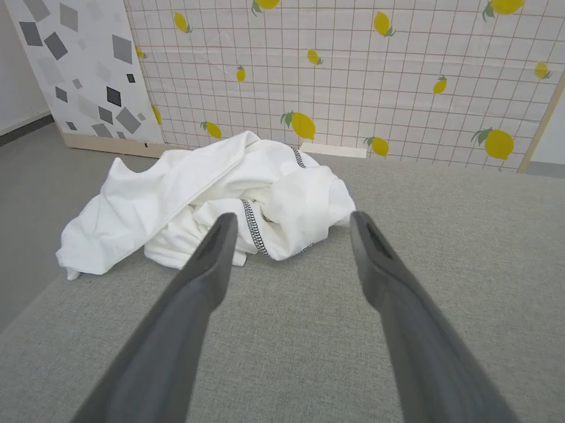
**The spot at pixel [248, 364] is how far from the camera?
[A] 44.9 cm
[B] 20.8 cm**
B

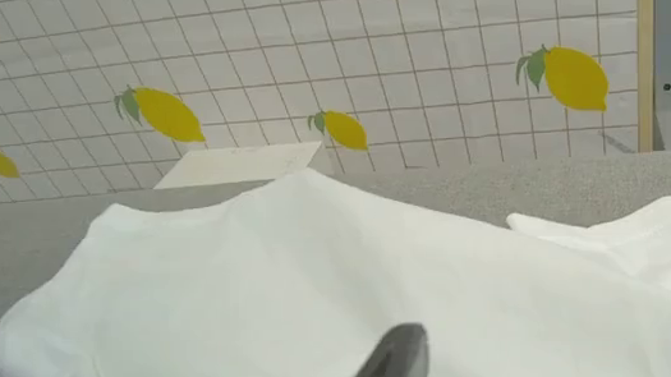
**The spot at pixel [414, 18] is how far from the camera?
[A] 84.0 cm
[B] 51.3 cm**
A

